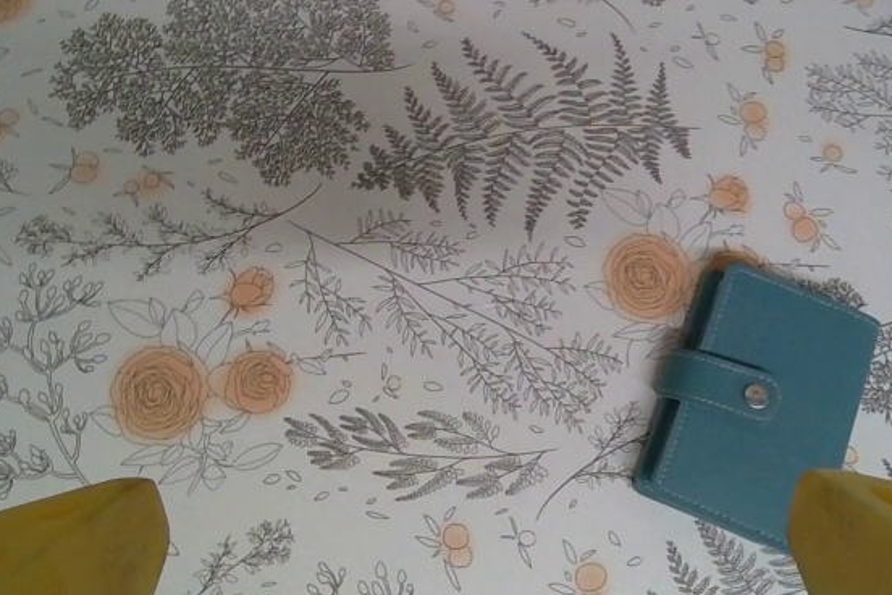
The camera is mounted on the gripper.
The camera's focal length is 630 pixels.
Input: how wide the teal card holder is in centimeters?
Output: 8.1 centimeters
